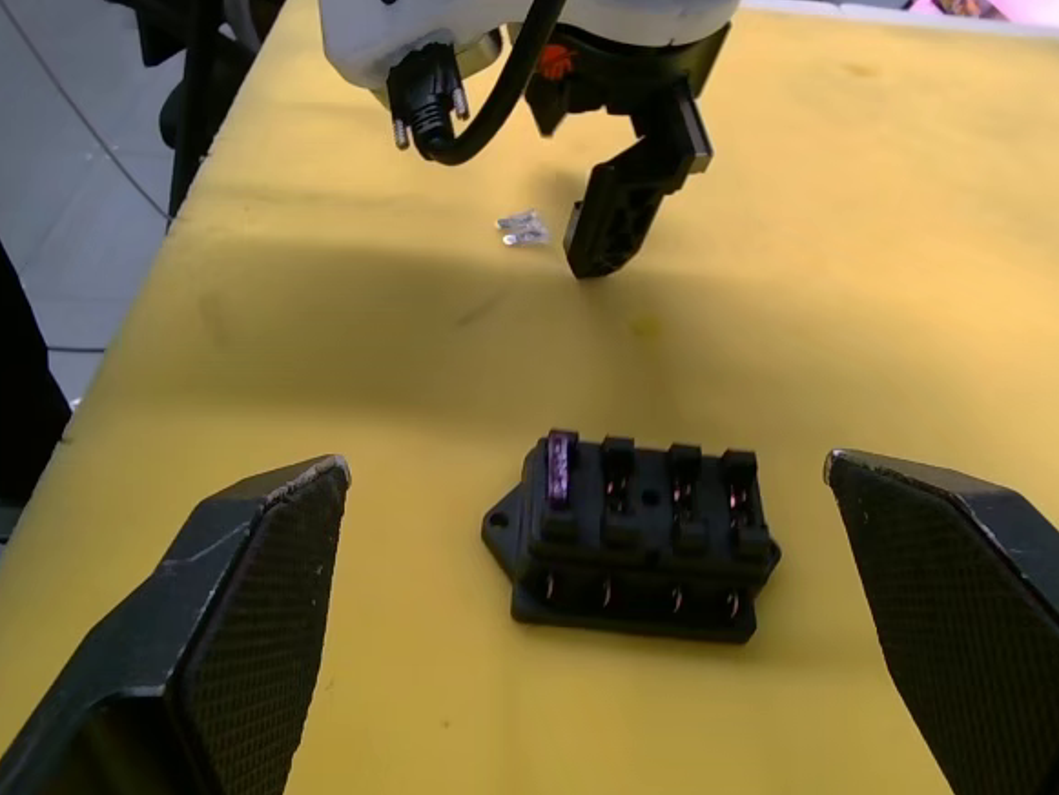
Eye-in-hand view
How long is the black fuse box near 622,536, measured along its longest visible side? [m] Answer in a sentence.

The true length of the black fuse box near 622,536, not its pixel size, is 0.077 m.

Before I pick it up, is the black fuse box near 622,536 wider than 0.09 m? Answer yes or no.

no

How far is the black fuse box near 622,536 from me, looking through this camera? [m] Answer in a sentence.

The depth of the black fuse box near 622,536 is 0.168 m.

